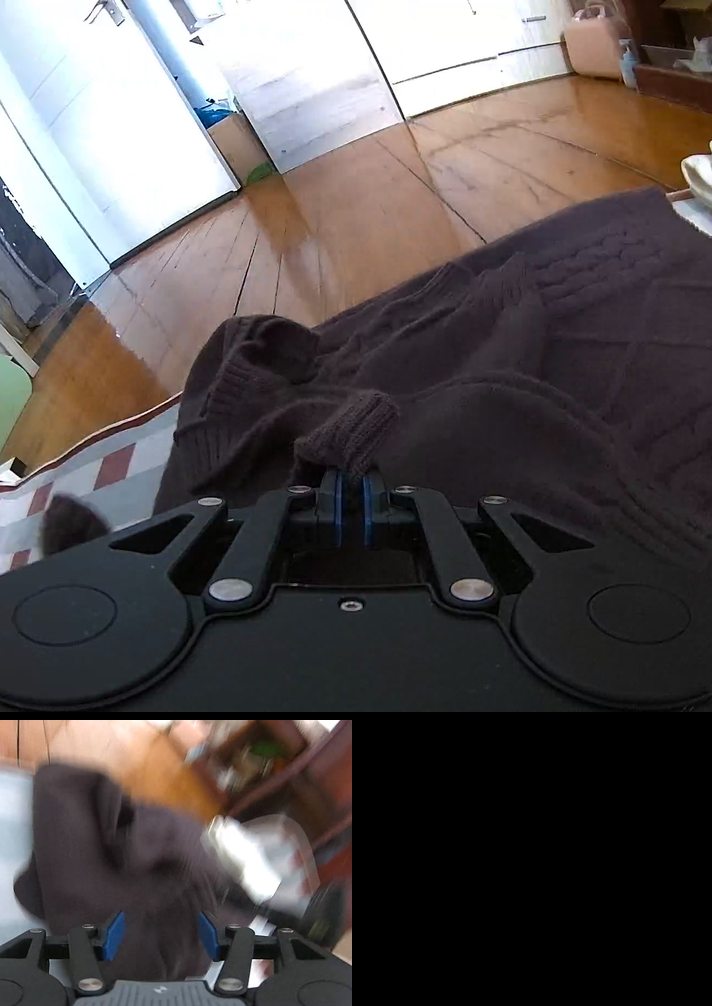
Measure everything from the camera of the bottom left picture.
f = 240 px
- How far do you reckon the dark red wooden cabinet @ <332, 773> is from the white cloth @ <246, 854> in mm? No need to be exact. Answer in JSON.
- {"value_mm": 601}
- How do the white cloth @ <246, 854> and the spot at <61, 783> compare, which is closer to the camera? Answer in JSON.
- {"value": "spot at <61, 783>"}
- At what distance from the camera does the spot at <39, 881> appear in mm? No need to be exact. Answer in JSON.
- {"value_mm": 223}
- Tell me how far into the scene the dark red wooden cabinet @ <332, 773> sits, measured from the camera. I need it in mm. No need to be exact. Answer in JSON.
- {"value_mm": 844}
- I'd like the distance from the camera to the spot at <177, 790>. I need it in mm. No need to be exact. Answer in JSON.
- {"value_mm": 884}
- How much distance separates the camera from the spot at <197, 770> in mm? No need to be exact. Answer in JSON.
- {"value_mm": 1308}
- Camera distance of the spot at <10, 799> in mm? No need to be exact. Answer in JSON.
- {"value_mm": 257}
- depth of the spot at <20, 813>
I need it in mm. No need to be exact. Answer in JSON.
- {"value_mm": 260}
